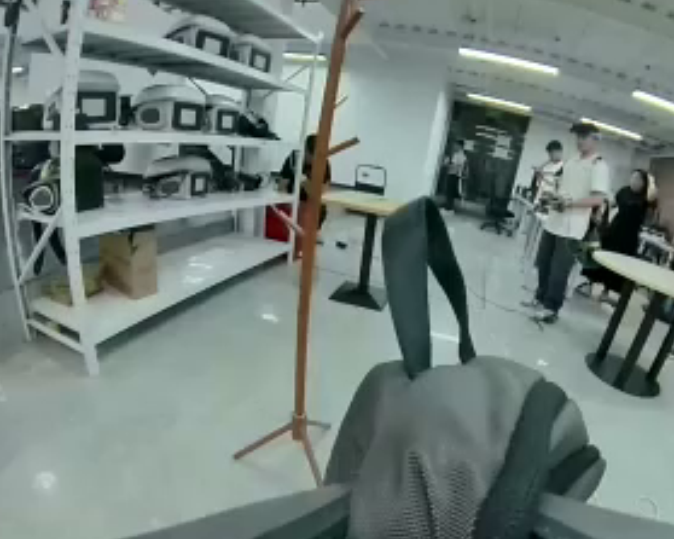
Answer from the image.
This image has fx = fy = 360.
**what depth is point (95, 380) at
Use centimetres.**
Approximately 151.0 centimetres.

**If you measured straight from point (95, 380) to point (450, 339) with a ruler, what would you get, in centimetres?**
Approximately 195.3 centimetres.

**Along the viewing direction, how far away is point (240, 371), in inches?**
Approximately 67.8 inches.

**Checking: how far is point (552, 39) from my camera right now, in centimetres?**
Approximately 355.3 centimetres.

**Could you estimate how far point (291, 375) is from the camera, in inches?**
Approximately 67.8 inches.

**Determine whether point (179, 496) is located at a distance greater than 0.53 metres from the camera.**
Yes.

